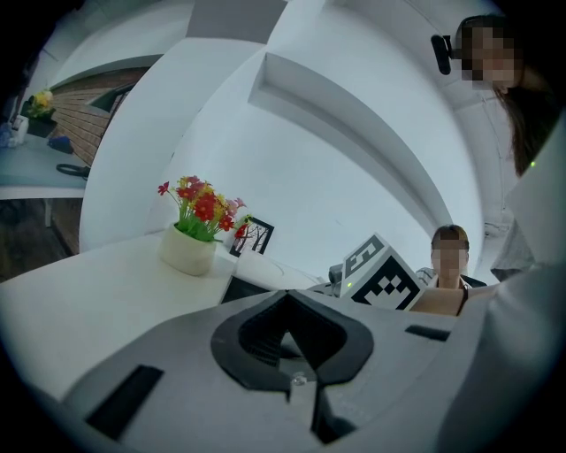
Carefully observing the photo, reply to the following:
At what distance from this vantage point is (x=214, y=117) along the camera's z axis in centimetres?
31.6

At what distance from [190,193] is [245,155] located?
1.086 ft

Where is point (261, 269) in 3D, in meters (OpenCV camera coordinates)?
(-0.047, 0.094, 0.275)

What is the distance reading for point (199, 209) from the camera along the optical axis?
0.631 ft

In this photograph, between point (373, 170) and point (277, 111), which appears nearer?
point (277, 111)

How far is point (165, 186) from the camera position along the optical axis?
8.77 inches

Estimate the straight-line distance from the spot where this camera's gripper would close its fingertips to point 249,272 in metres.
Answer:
0.15

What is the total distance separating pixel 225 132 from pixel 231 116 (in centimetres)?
6.4

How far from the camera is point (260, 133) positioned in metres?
0.46

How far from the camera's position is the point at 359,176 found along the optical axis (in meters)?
0.56

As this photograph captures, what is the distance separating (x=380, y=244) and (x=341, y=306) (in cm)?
7.8

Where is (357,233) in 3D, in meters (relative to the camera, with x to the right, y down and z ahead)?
(0.354, 0.037, 0.589)

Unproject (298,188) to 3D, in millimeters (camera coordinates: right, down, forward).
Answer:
(59, -145, 516)

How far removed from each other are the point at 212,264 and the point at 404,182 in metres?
1.03

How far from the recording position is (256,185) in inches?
19.12

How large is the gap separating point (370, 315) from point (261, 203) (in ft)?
1.56

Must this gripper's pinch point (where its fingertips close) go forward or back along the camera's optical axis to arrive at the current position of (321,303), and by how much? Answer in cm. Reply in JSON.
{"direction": "back", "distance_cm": 2.8}

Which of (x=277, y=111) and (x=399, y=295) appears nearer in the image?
(x=399, y=295)

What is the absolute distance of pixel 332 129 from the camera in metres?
0.51

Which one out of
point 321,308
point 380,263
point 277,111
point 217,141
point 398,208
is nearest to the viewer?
point 321,308

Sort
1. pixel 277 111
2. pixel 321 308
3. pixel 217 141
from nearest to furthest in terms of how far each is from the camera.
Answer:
pixel 321 308, pixel 217 141, pixel 277 111

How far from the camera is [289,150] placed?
1.616 ft

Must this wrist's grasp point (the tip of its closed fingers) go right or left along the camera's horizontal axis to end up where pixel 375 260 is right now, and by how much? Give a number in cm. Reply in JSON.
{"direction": "right", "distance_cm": 7.3}

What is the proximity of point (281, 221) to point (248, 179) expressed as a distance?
0.672 ft

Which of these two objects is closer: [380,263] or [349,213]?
[380,263]

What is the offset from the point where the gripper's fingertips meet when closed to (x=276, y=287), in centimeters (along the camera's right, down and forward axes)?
(-2.1, 6.1, 12.4)

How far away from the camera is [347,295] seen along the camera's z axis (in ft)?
0.33
